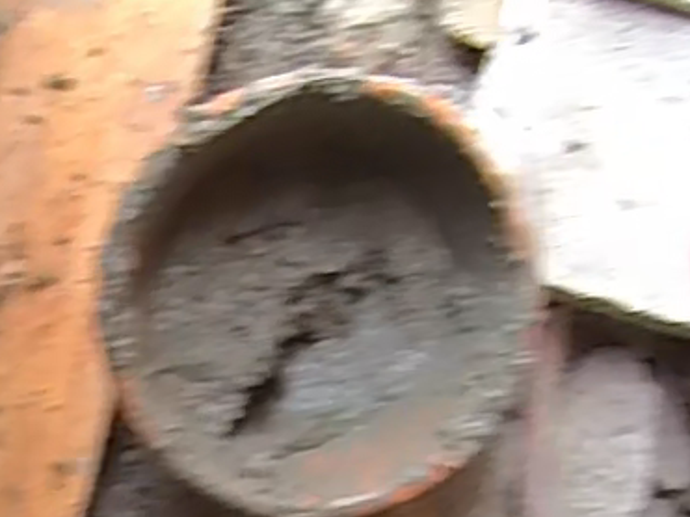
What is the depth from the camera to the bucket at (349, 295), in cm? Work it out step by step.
Edges: (321, 68), (321, 516)
True size parallel to the image plane ≈ 28.3 cm
Apparent size = 516 − 68 = 448 px
Focal length ≈ 1080 px
Distance from the camera = focal length × true size ÷ apparent size = 1080 × 28.3 ÷ 448 = 68.2 cm
